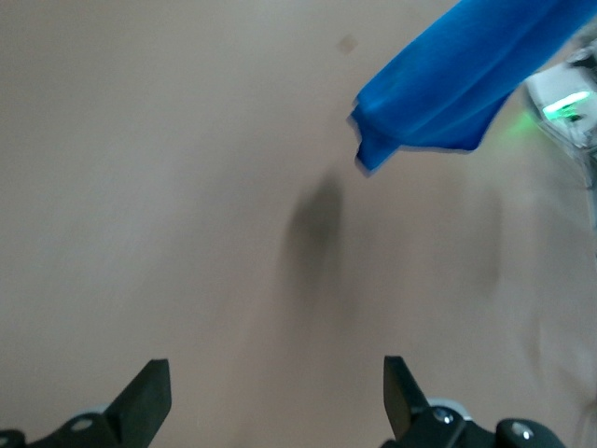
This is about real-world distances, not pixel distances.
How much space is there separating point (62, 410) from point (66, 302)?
3.27 inches

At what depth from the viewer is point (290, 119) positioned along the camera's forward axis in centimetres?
49.9

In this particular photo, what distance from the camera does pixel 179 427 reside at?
1.027 ft

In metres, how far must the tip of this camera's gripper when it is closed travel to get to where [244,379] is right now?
0.213

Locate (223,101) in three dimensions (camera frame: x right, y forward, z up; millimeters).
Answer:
(-98, 453, 159)

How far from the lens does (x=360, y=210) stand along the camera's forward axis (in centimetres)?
50.6

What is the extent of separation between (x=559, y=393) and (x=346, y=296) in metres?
0.433

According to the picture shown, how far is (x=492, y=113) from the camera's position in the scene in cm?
37.1

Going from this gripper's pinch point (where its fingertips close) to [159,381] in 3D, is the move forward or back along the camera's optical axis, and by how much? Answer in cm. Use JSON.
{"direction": "back", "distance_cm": 2.6}

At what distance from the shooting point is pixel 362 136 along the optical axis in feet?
1.242

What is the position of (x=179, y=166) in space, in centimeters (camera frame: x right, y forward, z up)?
(-13.3, 39.5, 6.7)

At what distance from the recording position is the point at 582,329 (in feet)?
2.247

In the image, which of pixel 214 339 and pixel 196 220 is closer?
pixel 214 339

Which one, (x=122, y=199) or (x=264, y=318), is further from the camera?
(x=264, y=318)

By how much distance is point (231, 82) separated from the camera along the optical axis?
469 millimetres

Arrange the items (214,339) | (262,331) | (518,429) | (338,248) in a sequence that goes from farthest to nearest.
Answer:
(338,248) → (262,331) → (214,339) → (518,429)

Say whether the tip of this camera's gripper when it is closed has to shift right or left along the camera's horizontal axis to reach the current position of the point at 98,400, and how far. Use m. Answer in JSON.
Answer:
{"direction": "left", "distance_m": 0.155}

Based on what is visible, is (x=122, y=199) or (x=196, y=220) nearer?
(x=122, y=199)

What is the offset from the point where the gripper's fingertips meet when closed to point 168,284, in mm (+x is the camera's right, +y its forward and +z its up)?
(-118, 185, 8)

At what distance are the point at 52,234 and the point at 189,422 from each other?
0.673 ft

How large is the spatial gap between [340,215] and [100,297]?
11.59 inches

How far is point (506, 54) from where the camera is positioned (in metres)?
0.302

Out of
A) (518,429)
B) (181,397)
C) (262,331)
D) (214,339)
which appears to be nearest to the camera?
(518,429)

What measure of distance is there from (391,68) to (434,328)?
346 mm

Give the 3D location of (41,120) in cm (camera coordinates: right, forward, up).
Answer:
(-24.8, 34.1, 10.2)

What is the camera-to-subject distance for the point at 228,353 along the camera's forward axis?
1.163 feet

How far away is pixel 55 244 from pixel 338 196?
1.069ft
